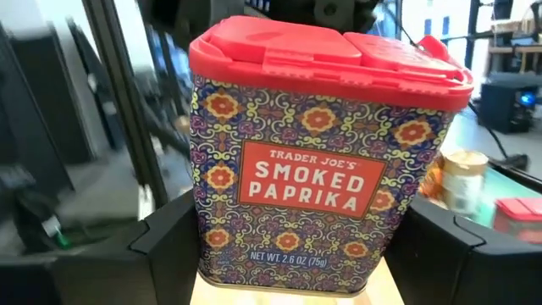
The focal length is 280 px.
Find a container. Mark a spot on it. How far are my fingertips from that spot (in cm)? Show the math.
Where the fingertips would meet: pixel (295, 197), depth ≈ 10.9 cm
Container: pixel (326, 106), depth ≈ 6.3 cm
Forward = object depth - fingertip depth = 6.3 - 10.9 = -4.6 cm
Right of the fingertips ≈ 0.3 cm
Down from the fingertips ≈ -2.9 cm
Total distance = √(forward² + right² + down²) = √((-4.6)² + 0.3² + (-2.9)²) = 5.4 cm
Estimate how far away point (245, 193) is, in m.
0.076
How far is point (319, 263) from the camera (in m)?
0.090
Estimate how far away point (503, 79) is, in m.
3.019
